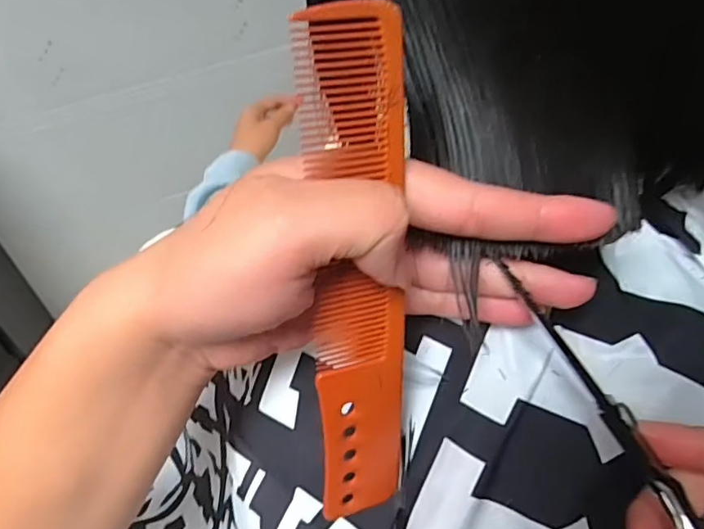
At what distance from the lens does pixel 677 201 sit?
24.8 centimetres

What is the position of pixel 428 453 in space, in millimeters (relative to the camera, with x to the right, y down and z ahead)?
(31, 76, 219)

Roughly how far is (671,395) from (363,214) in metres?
0.16

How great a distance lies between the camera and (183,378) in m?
0.20

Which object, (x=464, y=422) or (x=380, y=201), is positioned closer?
(x=380, y=201)

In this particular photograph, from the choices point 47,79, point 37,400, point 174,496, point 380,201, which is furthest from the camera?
point 47,79

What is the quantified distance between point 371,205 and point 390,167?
0.082 ft

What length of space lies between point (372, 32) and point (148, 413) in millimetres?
149

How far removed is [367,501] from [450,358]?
0.220ft

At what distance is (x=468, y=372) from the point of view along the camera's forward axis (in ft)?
0.72

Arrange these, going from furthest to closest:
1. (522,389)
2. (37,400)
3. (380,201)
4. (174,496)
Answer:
1. (174,496)
2. (522,389)
3. (37,400)
4. (380,201)

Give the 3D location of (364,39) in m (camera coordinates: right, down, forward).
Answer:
(0.003, -0.062, 0.149)

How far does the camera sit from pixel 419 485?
0.22 meters

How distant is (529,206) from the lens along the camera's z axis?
0.560 feet

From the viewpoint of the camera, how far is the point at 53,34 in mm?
1018

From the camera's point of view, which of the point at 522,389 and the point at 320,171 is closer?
the point at 320,171

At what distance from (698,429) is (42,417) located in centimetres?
22.7

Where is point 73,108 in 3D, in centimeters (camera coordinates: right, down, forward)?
(-57.3, -32.1, 111.5)

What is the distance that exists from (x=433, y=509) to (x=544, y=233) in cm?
11.5

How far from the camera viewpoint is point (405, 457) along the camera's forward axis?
0.736ft

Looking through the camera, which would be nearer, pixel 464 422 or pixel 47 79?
pixel 464 422

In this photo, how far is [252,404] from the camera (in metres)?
0.27

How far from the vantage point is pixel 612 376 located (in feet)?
0.69
